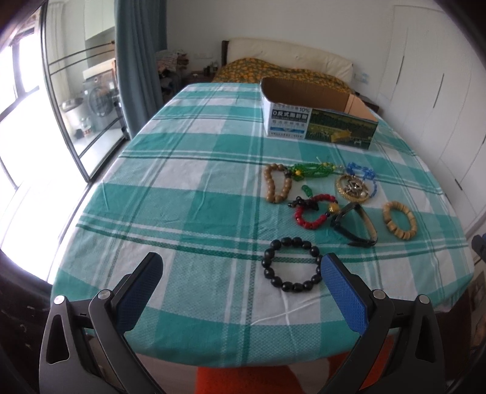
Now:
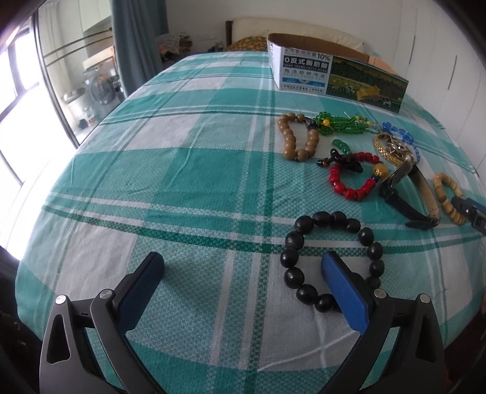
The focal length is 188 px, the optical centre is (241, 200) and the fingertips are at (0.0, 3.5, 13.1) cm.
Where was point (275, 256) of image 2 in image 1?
[259, 261]
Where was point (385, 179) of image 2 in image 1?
[335, 214]
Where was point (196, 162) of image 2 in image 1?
[209, 202]
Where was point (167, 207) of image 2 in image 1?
[194, 233]
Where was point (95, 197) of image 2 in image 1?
[135, 223]
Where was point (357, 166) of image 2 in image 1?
[315, 206]
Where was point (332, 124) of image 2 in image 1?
[302, 173]
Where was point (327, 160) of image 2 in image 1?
[294, 203]
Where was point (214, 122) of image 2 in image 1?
[218, 170]
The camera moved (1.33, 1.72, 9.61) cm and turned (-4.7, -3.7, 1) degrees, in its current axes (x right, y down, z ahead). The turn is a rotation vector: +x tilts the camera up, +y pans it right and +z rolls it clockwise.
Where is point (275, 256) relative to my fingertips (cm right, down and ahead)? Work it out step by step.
Same point in image 1: (259, 261)
Lens distortion: too large to triangulate
Depth ≈ 11.4 cm
Right of the camera ≈ 2.2 cm
Down from the camera ≈ 3.5 cm
From the fingertips = (right, down, depth) − fingertips = (2.2, 3.5, 11.4) − (0.0, 3.5, 13.1) = (2.2, 0.0, -1.7) cm
Between the fingers? maybe
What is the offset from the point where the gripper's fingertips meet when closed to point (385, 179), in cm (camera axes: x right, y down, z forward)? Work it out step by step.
Same point in image 1: (335, 214)
Lens distortion: too large to triangulate
Depth ≈ 13.6 cm
Right of the camera ≈ 13.4 cm
Down from the camera ≈ -2.0 cm
From the fingertips = (right, down, depth) − fingertips = (13.4, -2.0, 13.6) − (0.0, 3.5, 13.1) = (13.4, -5.5, 0.5) cm
Between the fingers? no
